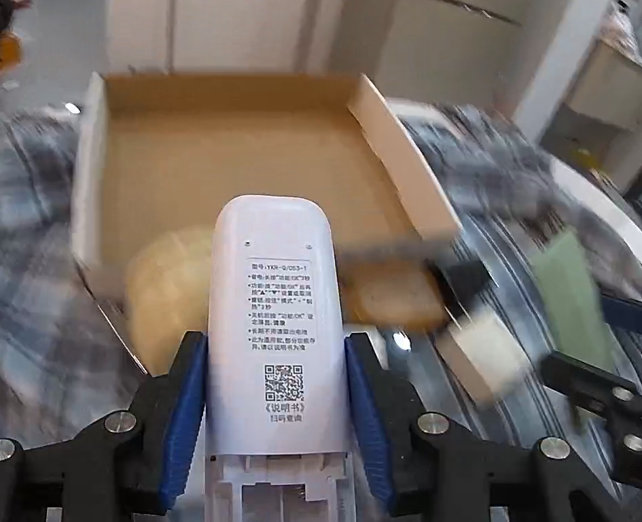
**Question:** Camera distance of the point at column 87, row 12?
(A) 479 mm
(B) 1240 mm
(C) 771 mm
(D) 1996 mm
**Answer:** (D)

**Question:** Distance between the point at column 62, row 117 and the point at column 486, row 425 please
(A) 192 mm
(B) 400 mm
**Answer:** (B)

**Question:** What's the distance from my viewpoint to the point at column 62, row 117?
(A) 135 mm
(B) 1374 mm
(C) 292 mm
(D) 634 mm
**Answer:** (C)

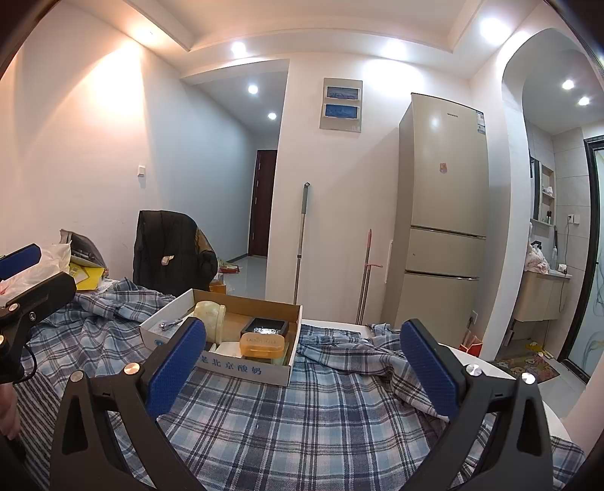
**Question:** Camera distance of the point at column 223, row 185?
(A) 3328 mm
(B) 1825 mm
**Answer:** (A)

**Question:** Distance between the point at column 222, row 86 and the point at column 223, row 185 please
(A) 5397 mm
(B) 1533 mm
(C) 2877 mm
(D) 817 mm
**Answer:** (B)

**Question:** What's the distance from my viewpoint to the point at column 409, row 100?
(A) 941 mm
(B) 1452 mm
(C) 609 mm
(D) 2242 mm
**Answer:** (B)

